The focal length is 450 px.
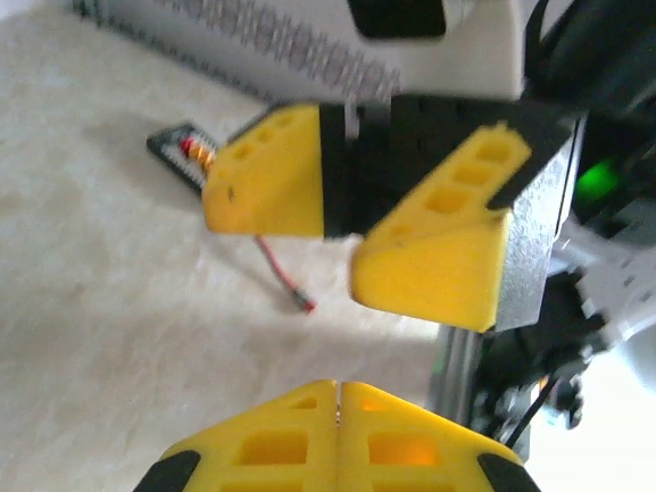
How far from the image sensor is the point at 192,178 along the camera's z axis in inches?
20.88

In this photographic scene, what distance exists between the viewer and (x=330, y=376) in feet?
1.472

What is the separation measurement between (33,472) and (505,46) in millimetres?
409

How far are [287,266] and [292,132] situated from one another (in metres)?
0.353

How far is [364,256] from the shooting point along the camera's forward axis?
0.106 meters

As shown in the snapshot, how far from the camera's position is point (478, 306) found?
0.111m

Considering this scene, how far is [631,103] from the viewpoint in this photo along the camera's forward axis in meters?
0.190

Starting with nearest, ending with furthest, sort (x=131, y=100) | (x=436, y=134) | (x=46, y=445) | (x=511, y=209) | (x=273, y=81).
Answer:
(x=511, y=209) → (x=436, y=134) → (x=46, y=445) → (x=131, y=100) → (x=273, y=81)

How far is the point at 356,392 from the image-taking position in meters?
0.085

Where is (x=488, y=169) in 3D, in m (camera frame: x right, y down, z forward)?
(0.042, -0.020, 0.116)

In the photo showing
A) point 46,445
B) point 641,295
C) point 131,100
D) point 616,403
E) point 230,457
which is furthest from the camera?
point 131,100

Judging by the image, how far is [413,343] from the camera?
0.502 meters

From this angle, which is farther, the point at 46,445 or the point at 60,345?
the point at 60,345

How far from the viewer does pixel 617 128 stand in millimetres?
222

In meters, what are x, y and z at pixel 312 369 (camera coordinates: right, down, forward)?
(-0.016, 0.123, 0.447)

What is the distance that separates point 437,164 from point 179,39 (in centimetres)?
70.9

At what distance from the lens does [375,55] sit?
642 millimetres

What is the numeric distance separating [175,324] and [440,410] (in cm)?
28.1

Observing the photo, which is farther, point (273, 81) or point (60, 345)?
point (273, 81)

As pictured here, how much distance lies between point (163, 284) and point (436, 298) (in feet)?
1.299

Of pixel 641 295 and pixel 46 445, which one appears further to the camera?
pixel 641 295

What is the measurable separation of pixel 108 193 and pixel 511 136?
18.88 inches

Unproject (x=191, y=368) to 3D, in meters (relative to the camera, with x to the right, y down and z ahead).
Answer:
(-0.125, 0.113, 0.413)
